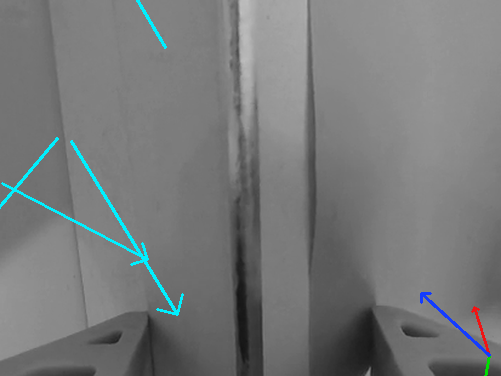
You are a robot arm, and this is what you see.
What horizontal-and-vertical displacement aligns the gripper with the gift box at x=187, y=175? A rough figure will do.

About 1 cm to the left and 4 cm up.

